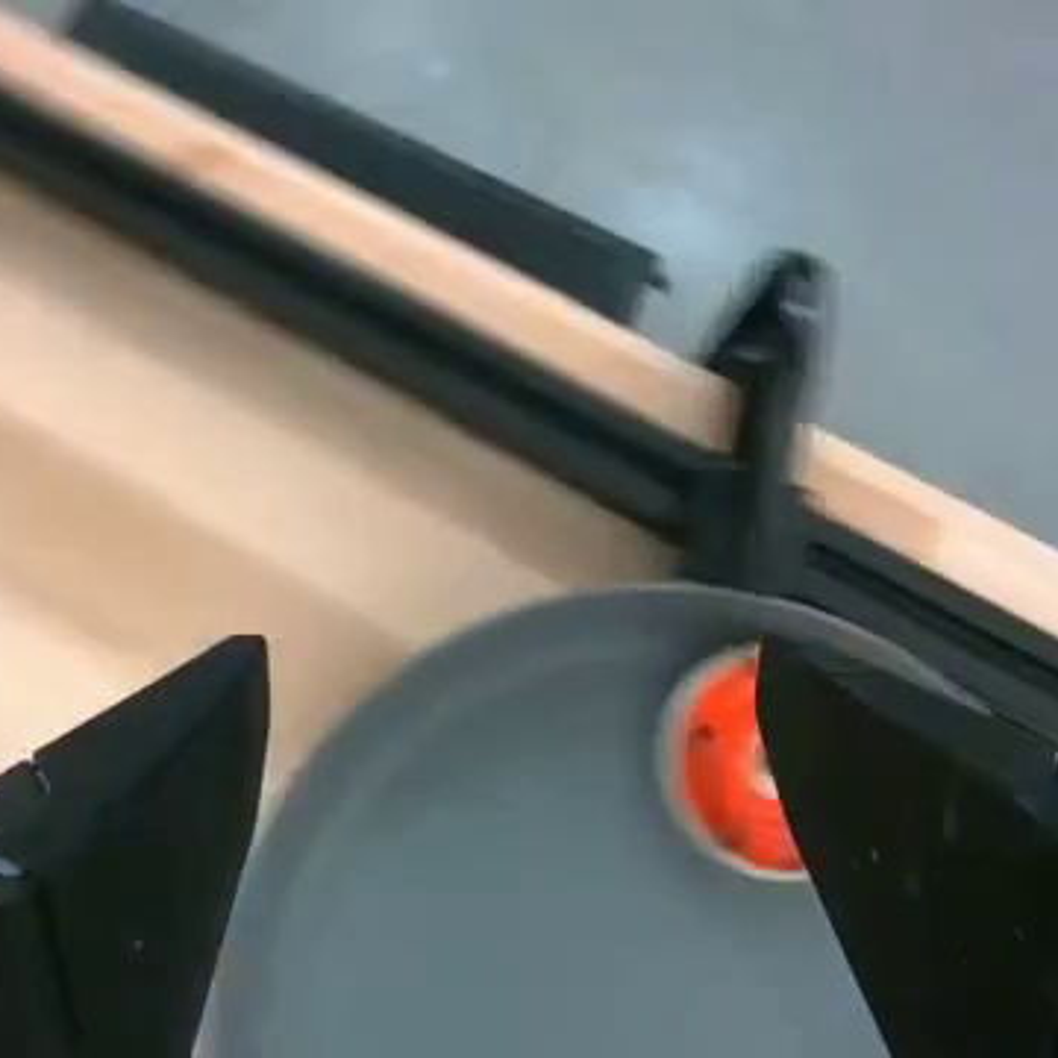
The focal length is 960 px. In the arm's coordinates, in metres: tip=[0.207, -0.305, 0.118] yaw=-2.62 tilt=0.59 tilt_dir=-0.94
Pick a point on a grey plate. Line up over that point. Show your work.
Grey plate: at (486, 912)
Where the gripper would land: (526, 715)
Gap right in the picture ≈ -0.011 m
Gap up in the picture ≈ -0.045 m
Picture right, in the arm's axes = (cos(yaw), sin(yaw)) = (cos(-2.62), sin(-2.62)) = (-0.867, -0.498)
Picture up, in the arm's axes = (-sin(yaw), cos(yaw)) = (0.498, -0.867)
Move = gap right × picture right + gap up × picture up = -0.011 × (-0.867, -0.498) + (-0.045) × (0.498, -0.867) = (-0.013, 0.044) m
Target = tip + move = (0.207, -0.305) + (-0.013, 0.044) = (0.194, -0.261) m
Length of the move = √((-0.013)² + 0.044²) = 0.046 m
Lined up before moving (within 0.02 m)? 0.046 ≥ 0.02, so no
